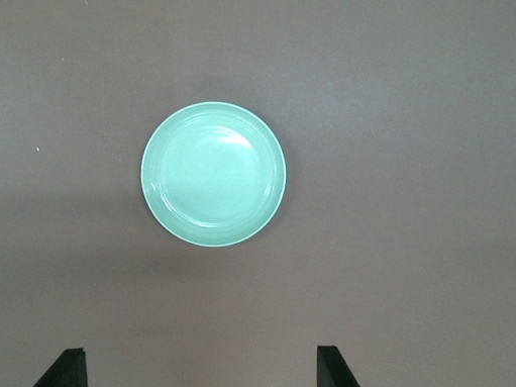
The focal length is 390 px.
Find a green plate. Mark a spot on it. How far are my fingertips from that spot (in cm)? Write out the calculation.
Where the fingertips would meet: pixel (201, 354), depth ≈ 16.4 cm
Green plate: pixel (213, 174), depth ≈ 55.0 cm
Ahead = object depth - fingertip depth = 55.0 - 16.4 = 38.6 cm
Right of the fingertips ≈ -0.9 cm
Down from the fingertips ≈ -11.2 cm
Distance = √(ahead² + right² + down²) = √(38.6² + (-0.9)² + (-11.2)²) = 40.2 cm
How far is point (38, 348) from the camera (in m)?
0.609
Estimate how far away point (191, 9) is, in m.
0.517
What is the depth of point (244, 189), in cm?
55.2
